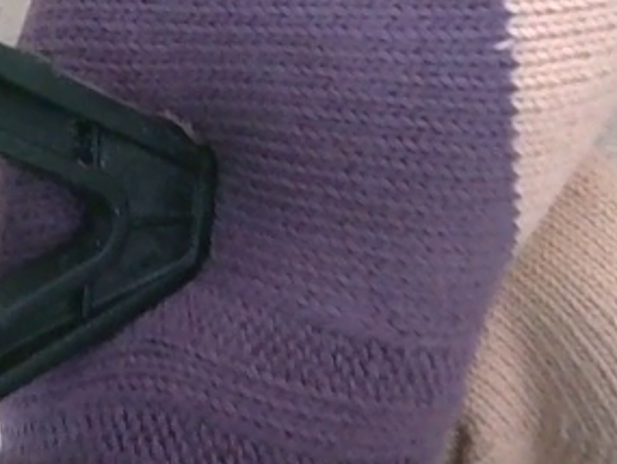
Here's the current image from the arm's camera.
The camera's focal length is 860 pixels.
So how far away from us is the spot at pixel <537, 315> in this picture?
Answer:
4.2 in
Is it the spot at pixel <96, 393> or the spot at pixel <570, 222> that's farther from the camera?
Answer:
the spot at pixel <570, 222>
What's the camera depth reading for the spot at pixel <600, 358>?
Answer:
4.1 in
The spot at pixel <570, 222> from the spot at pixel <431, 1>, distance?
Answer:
1.6 in
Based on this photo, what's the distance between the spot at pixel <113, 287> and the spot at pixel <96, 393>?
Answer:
0.4 in
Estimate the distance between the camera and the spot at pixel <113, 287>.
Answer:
3.3 in
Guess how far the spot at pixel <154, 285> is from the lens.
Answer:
3.3 in
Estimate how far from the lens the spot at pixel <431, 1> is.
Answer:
3.1 in
